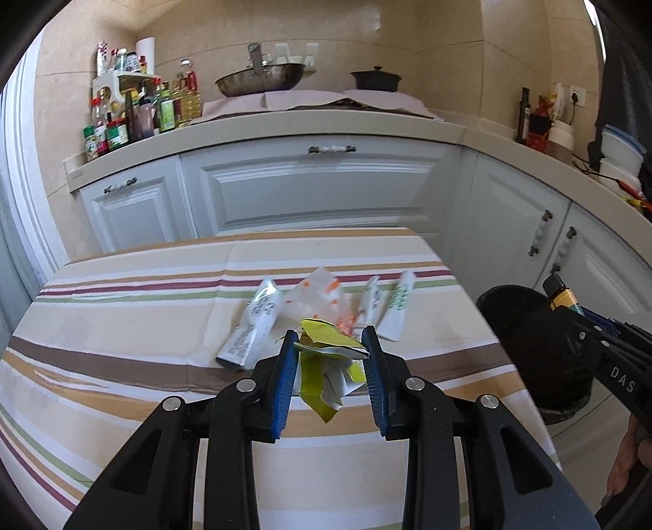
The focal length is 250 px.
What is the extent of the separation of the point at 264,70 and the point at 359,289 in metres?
0.694

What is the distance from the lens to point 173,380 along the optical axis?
0.581 ft

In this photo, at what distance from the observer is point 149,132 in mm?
523

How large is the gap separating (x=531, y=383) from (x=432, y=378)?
38.7 centimetres

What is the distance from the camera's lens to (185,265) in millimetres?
319

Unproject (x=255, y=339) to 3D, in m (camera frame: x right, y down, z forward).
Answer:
(-0.058, 0.061, 0.196)

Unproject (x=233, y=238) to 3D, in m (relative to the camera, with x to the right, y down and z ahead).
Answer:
(-0.145, -0.042, 0.376)

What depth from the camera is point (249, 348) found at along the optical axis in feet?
0.618

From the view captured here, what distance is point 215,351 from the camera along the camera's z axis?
0.208 metres

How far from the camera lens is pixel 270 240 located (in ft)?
1.215

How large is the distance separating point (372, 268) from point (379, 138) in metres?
0.443

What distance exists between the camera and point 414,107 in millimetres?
624

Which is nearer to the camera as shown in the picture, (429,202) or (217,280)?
(217,280)

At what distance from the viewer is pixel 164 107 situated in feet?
1.938

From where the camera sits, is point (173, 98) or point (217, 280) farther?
point (173, 98)

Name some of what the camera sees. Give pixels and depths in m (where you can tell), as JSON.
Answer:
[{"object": "silver sachet", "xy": [254, 323], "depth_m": 0.206}, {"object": "wok", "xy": [259, 78], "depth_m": 0.587}, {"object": "orange-printed clear bag", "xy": [322, 294]}, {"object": "crumpled yellow-green wrapper", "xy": [326, 360], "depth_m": 0.116}, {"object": "black pot", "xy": [375, 78], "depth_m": 0.698}, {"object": "striped table", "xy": [120, 327], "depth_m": 0.219}]

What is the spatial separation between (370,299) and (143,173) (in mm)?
653
